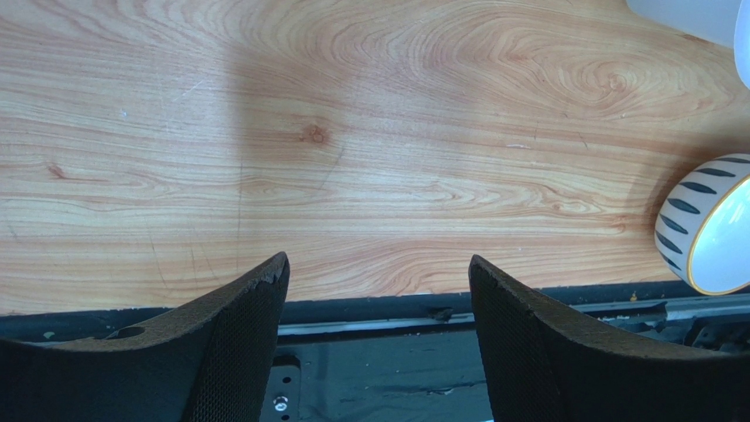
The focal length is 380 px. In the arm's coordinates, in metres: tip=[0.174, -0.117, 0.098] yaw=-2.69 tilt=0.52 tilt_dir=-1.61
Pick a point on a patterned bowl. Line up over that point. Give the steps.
Patterned bowl: pixel (701, 235)
Going straight down, the gripper lands at: (340, 184)
Error right in the image ≈ 0.241 m
Error up in the image ≈ -0.039 m
Image right, in the arm's axes = (cos(yaw), sin(yaw)) = (cos(-2.69), sin(-2.69)) = (-0.900, -0.436)
Image up, in the arm's axes = (-sin(yaw), cos(yaw)) = (0.436, -0.900)
Move = error right · image right + error up · image up = 0.241 · (-0.900, -0.436) + (-0.039) · (0.436, -0.900) = (-0.234, -0.070) m
New position = tip + move = (0.174, -0.117) + (-0.234, -0.070) = (-0.060, -0.187) m
Distance to move = √((-0.234)² + (-0.070)²) = 0.244 m
Already lined up (within 0.02 m)? 0.244 ≥ 0.02, so no
